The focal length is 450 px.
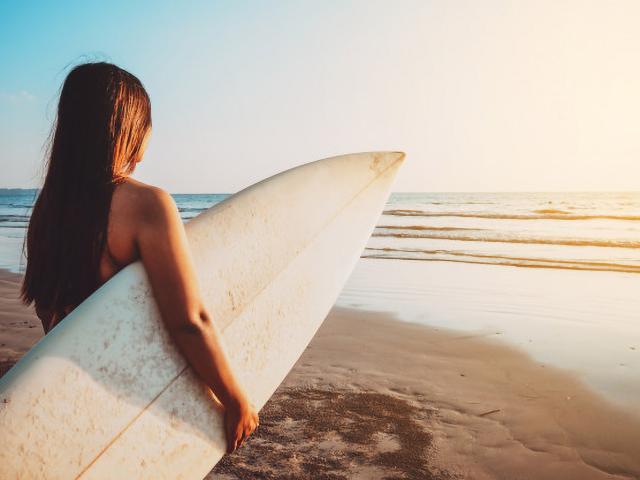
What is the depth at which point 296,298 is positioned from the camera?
1.95m

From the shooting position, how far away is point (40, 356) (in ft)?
4.27

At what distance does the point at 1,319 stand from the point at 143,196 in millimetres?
4738

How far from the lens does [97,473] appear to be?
1267 mm

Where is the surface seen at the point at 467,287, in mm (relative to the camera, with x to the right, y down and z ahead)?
(2108, 679, 6395)

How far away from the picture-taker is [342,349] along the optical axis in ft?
12.8

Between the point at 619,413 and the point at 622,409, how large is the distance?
73 mm

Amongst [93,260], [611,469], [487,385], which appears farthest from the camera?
[487,385]

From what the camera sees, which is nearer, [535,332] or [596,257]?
[535,332]

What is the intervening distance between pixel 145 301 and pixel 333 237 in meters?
1.03

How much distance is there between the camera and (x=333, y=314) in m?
5.03

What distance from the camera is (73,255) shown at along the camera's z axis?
4.09ft

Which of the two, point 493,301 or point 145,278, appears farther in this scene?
point 493,301

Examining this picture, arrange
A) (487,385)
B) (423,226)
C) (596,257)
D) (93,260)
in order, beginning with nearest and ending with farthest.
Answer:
(93,260) → (487,385) → (596,257) → (423,226)

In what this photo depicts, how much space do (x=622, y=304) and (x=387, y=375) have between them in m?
3.71

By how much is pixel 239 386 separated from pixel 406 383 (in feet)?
7.10

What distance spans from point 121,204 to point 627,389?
3.44 m

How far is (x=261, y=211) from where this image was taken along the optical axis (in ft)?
6.35

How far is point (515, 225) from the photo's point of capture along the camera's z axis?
15629 millimetres

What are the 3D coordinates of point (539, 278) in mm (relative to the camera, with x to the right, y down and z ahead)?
(3454, 598, 7037)

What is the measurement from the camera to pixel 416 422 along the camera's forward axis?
259cm

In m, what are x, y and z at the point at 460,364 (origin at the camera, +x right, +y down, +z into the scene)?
(1.12, 0.99, 3.57)

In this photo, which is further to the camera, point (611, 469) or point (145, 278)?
point (611, 469)
